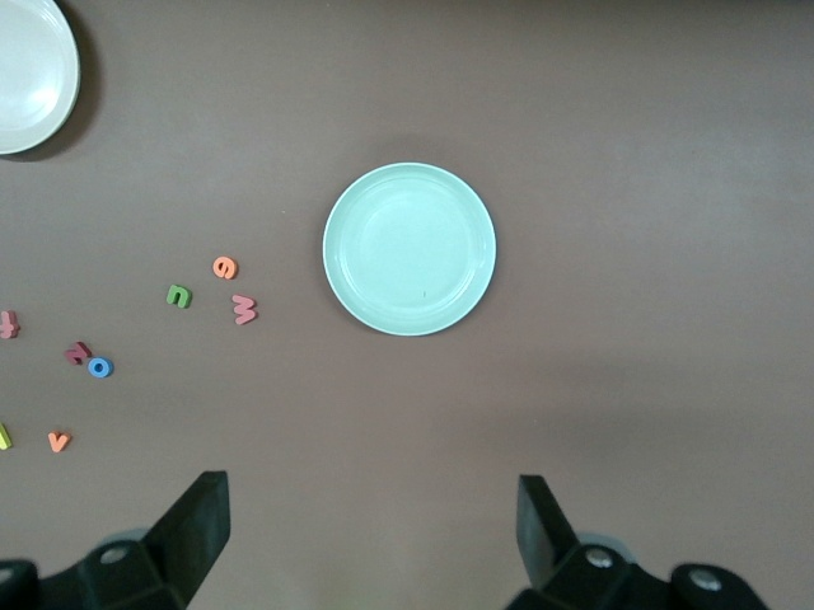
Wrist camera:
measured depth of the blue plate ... 58.6 cm
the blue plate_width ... 19.8 cm
